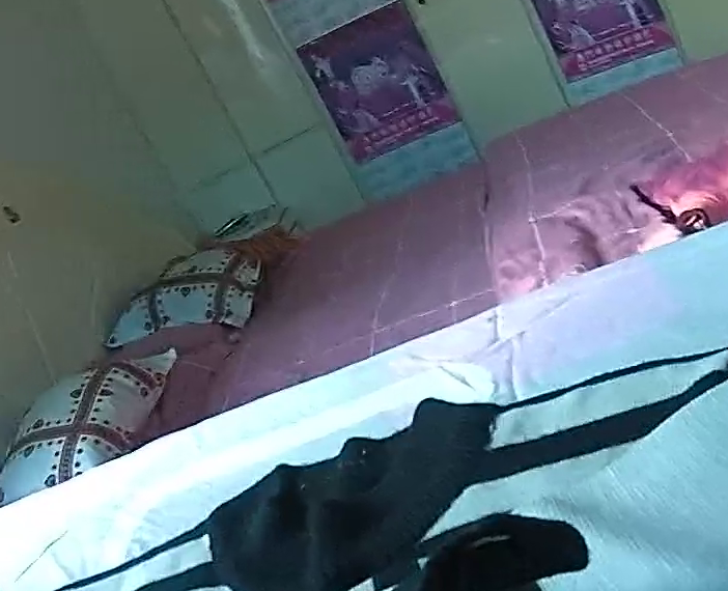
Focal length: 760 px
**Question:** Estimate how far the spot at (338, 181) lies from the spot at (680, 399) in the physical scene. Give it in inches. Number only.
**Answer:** 94.2

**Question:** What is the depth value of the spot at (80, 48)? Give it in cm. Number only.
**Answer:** 238.7

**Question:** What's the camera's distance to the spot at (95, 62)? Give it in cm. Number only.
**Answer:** 244.2

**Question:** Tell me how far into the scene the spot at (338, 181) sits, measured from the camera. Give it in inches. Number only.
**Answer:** 103.6

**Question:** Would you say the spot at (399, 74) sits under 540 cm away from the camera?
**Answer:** Yes.

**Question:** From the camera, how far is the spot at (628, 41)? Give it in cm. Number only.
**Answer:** 233.9

